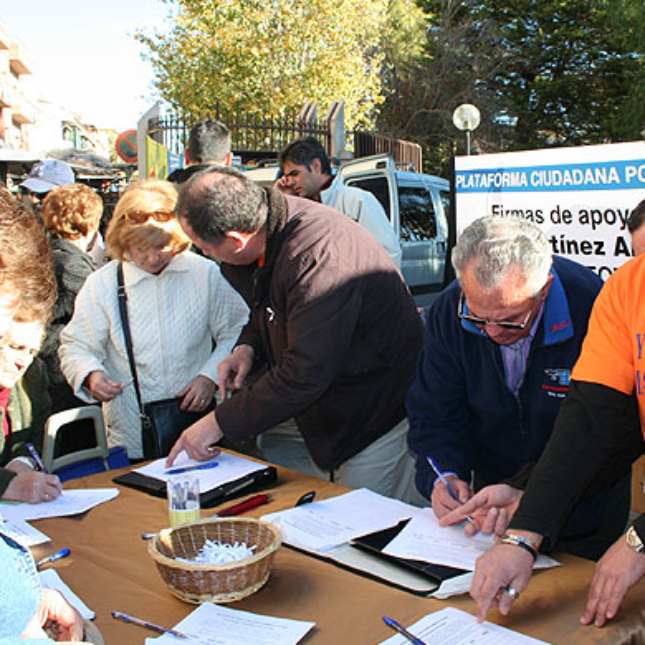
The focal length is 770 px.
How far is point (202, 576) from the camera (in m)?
1.700
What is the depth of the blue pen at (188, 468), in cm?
260.0
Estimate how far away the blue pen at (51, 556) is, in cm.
196.4
